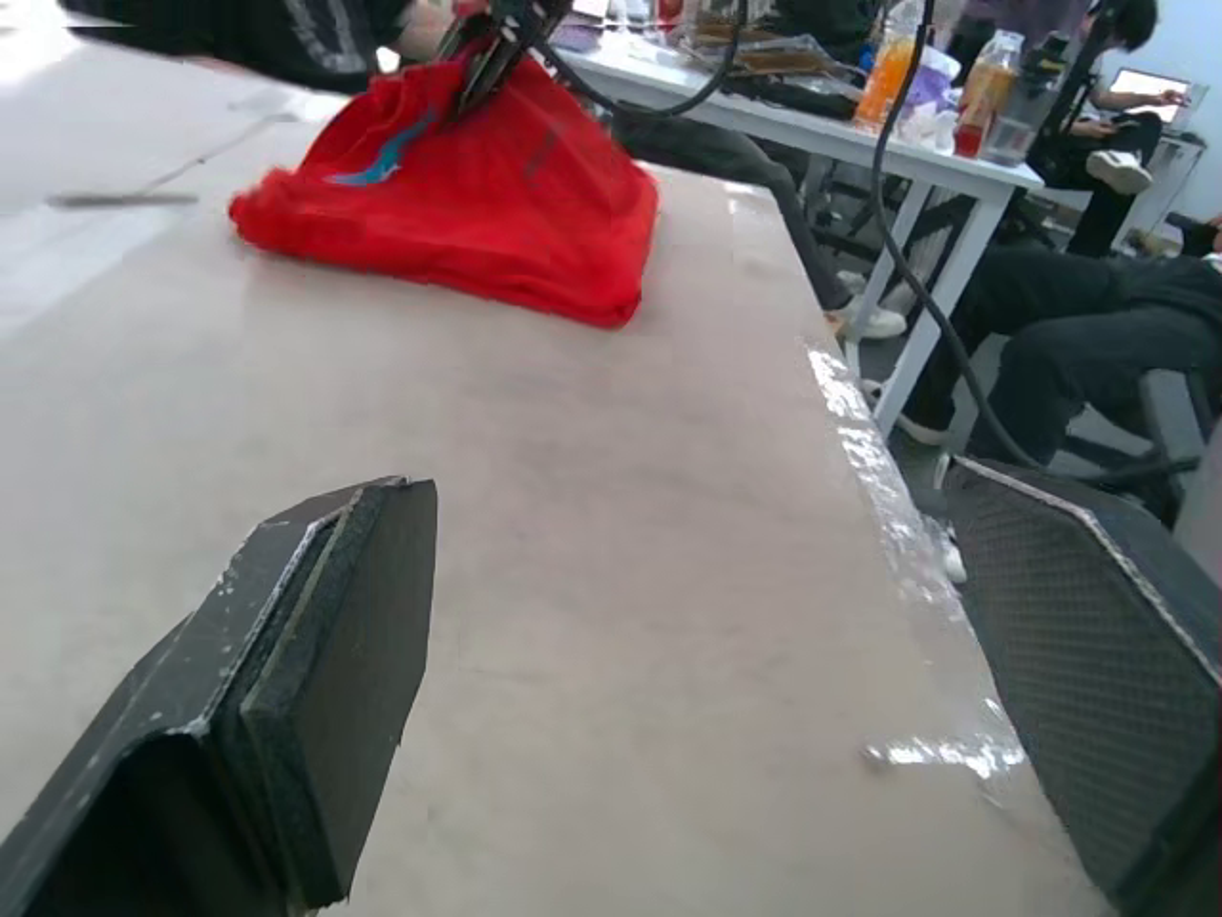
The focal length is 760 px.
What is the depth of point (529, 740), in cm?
18.4
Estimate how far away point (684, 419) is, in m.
0.33
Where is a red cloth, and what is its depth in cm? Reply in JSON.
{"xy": [520, 205], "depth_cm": 43.2}
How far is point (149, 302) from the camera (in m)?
0.31
